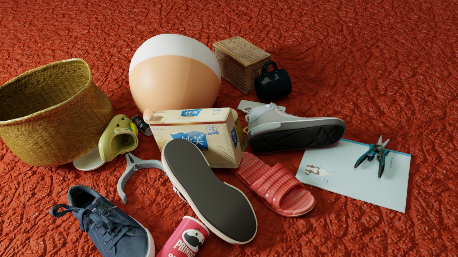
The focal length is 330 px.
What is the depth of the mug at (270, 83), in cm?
102.4
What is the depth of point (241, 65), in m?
1.056
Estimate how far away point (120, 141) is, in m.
0.867
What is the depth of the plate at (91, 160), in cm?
93.1
